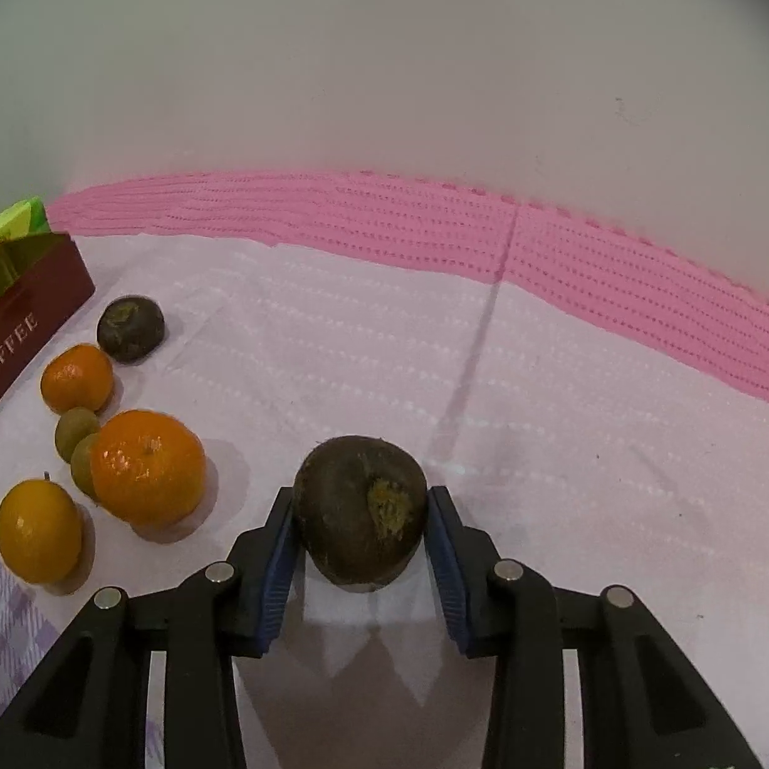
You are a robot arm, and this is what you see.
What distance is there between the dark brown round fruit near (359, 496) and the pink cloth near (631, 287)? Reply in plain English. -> I get 23.8 cm.
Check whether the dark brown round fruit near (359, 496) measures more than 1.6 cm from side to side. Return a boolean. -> True
